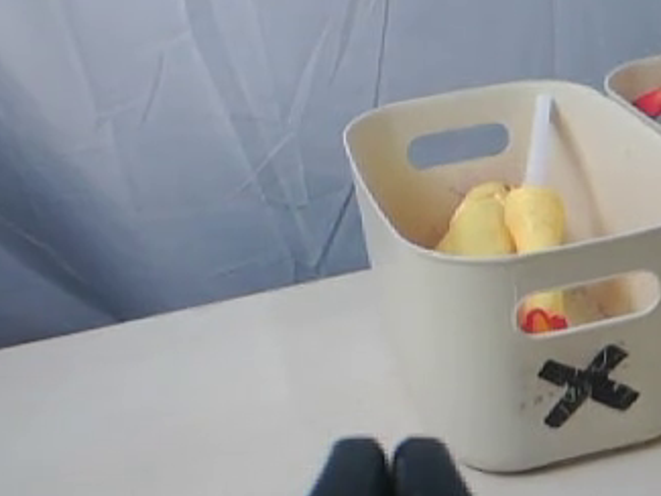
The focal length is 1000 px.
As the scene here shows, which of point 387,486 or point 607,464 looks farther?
point 607,464

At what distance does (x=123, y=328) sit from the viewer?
2.529ft

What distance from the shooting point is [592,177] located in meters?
0.683

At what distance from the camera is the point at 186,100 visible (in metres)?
0.870

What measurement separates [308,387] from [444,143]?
8.46 inches

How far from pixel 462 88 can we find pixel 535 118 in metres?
0.192

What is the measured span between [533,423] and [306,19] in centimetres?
43.7

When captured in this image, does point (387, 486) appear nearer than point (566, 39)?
Yes

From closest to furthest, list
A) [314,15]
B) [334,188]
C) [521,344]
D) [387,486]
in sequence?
[387,486]
[521,344]
[314,15]
[334,188]

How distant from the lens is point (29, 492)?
61.1 centimetres

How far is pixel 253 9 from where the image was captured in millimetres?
831

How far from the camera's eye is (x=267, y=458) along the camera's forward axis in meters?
0.606

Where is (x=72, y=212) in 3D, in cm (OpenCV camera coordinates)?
(-24.0, -3.3, 94.8)

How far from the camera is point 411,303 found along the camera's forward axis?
542 mm

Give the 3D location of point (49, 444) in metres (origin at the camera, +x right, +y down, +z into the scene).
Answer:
(-0.178, 0.125, 0.652)

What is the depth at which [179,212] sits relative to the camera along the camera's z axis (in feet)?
3.055

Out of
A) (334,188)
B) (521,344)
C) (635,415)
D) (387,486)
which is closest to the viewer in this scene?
(387,486)

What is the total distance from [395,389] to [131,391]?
0.182 metres

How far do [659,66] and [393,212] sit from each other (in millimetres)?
233

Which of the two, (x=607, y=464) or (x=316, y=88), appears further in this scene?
(x=316, y=88)

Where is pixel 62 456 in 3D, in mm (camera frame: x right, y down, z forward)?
(-167, 130, 639)

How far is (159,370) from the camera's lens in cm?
70.9

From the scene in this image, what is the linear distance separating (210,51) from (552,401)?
0.458 m
